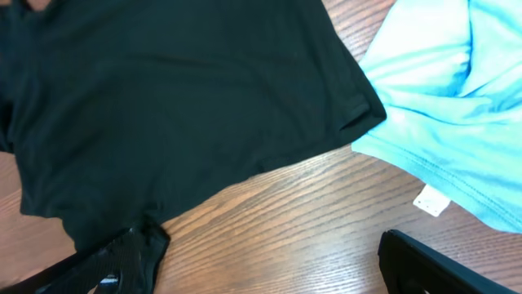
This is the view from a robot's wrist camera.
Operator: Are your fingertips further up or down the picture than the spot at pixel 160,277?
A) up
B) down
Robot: A) up
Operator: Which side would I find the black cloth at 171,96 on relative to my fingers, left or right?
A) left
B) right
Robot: A) left
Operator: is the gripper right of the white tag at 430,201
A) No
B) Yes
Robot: A) No
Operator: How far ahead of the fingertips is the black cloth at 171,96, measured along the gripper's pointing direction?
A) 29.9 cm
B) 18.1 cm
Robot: A) 29.9 cm
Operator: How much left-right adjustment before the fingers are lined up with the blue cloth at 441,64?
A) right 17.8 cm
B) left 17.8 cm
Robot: A) right 17.8 cm
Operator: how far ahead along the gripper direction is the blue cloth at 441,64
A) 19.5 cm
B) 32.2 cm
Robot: A) 19.5 cm
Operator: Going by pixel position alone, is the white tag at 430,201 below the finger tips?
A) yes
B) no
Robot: B) no
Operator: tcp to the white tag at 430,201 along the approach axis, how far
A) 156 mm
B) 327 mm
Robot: A) 156 mm
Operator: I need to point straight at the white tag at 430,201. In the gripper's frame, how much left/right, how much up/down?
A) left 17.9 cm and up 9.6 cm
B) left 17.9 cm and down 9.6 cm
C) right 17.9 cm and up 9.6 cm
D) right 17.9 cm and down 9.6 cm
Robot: D) right 17.9 cm and down 9.6 cm
